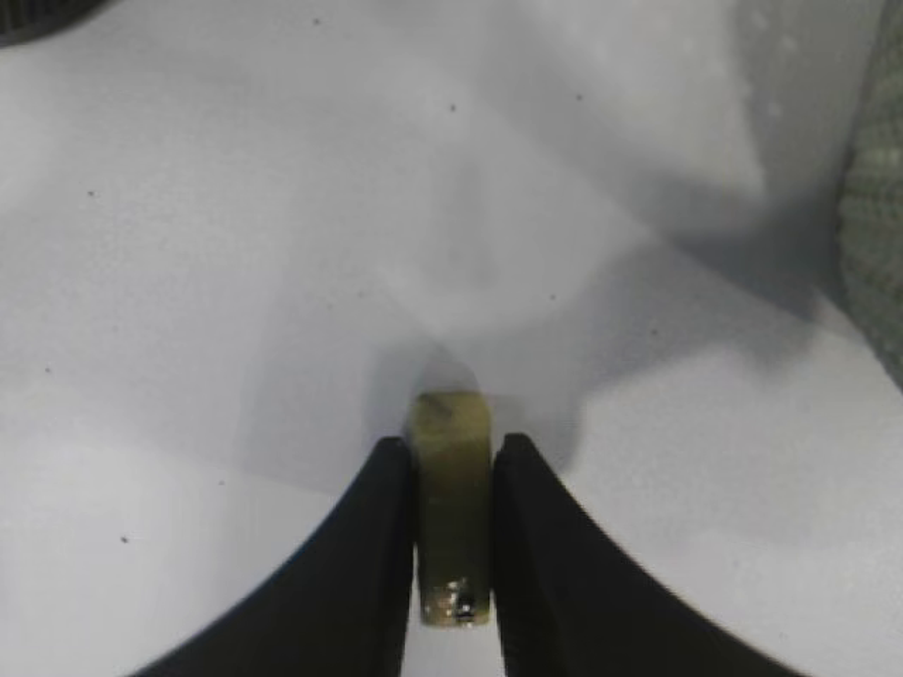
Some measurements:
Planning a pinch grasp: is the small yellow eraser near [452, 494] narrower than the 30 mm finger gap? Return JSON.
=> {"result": true}
